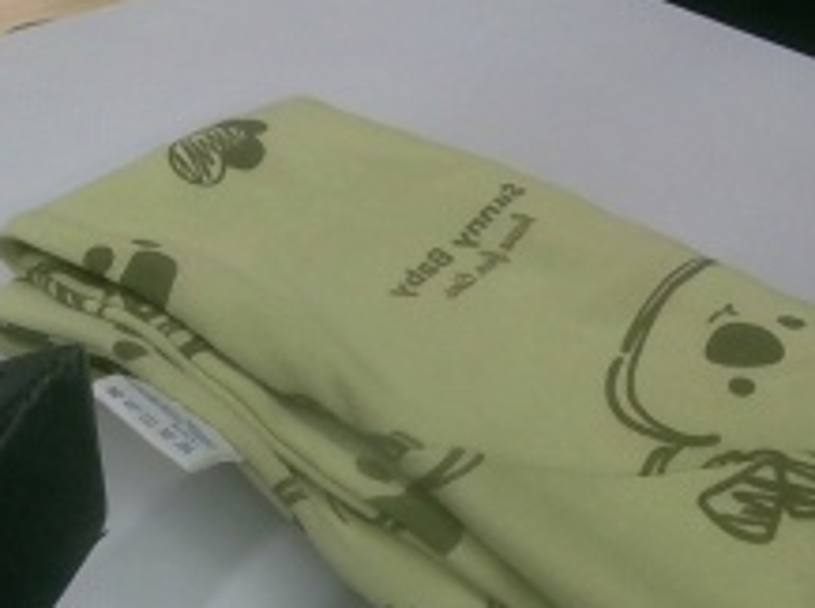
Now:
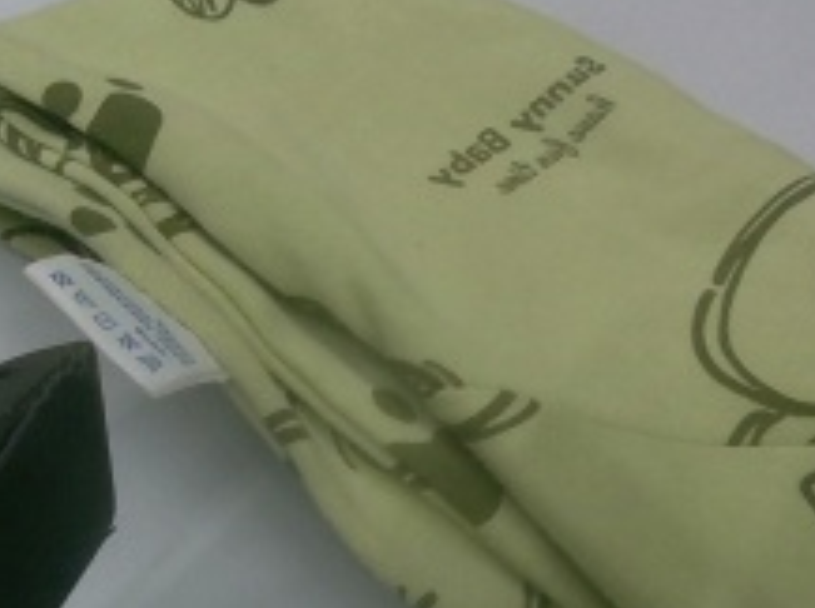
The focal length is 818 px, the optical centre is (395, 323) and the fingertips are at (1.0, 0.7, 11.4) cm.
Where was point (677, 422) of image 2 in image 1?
[598, 460]
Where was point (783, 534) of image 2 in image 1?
[687, 540]
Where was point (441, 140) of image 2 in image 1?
[397, 261]
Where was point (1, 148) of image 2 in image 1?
[52, 301]
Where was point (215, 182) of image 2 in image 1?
[222, 310]
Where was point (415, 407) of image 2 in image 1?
[389, 469]
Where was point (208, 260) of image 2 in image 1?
[220, 372]
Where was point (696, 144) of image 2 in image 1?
[601, 243]
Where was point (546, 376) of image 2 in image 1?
[489, 434]
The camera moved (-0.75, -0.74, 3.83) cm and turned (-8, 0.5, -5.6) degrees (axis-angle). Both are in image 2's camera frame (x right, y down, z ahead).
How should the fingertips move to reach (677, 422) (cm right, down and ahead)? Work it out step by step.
Same point in image 1: (598, 460)
Lens distortion: small
Without the rotation = (598, 460) rotated by (8, -0.5, 5.6) degrees = (579, 363)
Shift in x = 579 - 677 = -98 px
Pixels from centre = 579 - 395 = 184 px
Depth = (focal length * move right - pixels from centre * move ahead) / shift = (818 * (-0.75) - 184 * 3.83) / (-98) = (-613.5 - 704.72) / (-98) = -1318.22 / (-98) = 13.5 cm
Right of the camera = (x - centre x) * depth / focal length = (677 - 395) * 13.5 / 818 = 4.7 cm
Down from the camera = (y - centre y) * depth / focal length = (422 - 323) * 13.5 / 818 = 1.6 cm
From the fingertips = (right, down, depth) - fingertips = (4.7, 1.6, 13.5) - (1.0, 0.7, 11.4) = (3.7, 0.9, 2.1) cm
Between the fingers? no
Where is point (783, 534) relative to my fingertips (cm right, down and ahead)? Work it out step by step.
Same point in image 1: (687, 540)
Lens distortion: small
Without the rotation = (687, 540) rotated by (8, -0.5, 5.6) degrees = (654, 447)
Shift in x = 654 - 783 = -129 px
Pixels from centre = 654 - 395 = 259 px
Depth = (focal length * move right - pixels from centre * move ahead) / shift = (818 * (-0.75) - 259 * 3.83) / (-129) = (-613.5 - 991.97) / (-129) = -1605.47 / (-129) = 12.4 cm
Right of the camera = (x - centre x) * depth / focal length = (783 - 395) * 12.4 / 818 = 5.9 cm
Down from the camera = (y - centre y) * depth / focal length = (534 - 323) * 12.4 / 818 = 3.2 cm
From the fingertips = (right, down, depth) - fingertips = (5.9, 3.2, 12.4) - (1.0, 0.7, 11.4) = (4.9, 2.5, 1.0) cm
Between the fingers? no
